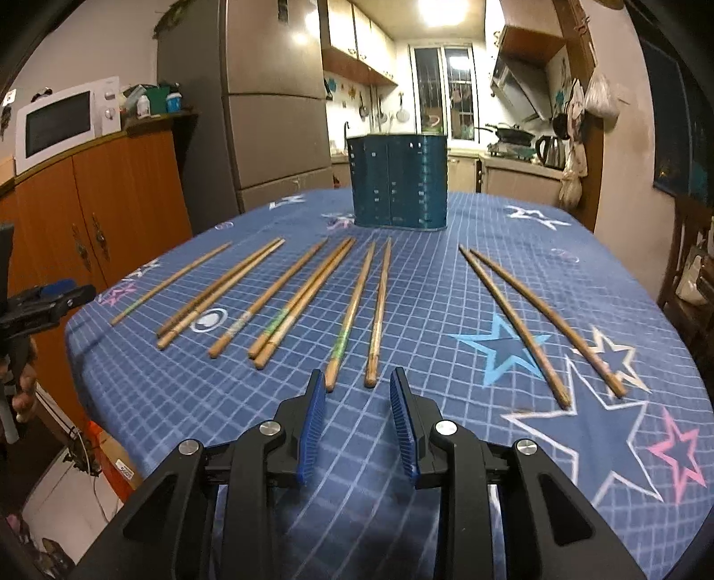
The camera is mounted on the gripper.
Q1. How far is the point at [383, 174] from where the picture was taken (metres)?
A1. 0.352 metres

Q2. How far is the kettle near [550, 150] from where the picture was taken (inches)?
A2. 43.7 inches

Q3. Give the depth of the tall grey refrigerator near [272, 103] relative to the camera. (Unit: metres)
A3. 0.780 metres

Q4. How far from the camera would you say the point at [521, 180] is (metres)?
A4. 1.186 metres

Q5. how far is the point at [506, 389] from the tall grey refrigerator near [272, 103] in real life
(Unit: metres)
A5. 1.092 metres

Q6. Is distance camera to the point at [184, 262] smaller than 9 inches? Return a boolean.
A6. false

